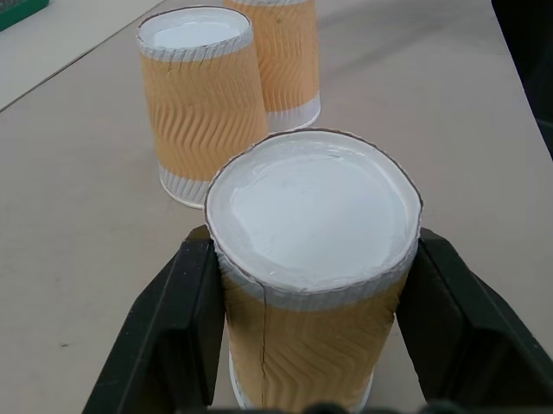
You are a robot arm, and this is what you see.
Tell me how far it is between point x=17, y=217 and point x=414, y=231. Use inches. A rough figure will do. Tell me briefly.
roughly 8 inches
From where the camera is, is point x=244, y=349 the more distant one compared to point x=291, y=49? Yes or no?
No
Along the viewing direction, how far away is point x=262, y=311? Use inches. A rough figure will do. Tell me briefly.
Its depth is about 3 inches.
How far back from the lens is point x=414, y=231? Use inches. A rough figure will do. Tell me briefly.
It's about 3 inches away.
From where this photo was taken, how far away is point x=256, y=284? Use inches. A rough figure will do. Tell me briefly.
It's 3 inches away.
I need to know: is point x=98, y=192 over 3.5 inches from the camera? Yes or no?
Yes
